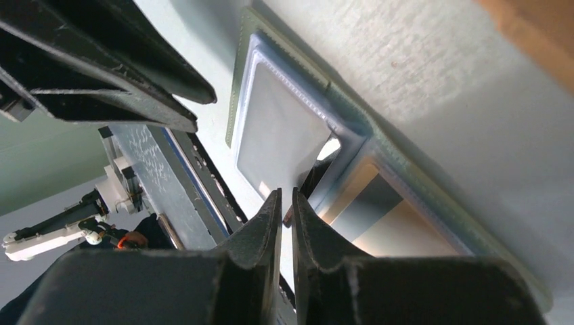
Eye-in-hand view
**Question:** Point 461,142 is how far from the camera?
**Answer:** 9.0 centimeters

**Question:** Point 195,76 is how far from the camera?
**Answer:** 15.5 centimeters

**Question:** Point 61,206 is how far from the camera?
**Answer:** 177.6 centimeters

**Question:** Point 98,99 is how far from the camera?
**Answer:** 15.9 centimeters

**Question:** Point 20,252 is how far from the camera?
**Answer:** 79.1 centimeters

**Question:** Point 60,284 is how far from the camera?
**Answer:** 3.0 centimeters

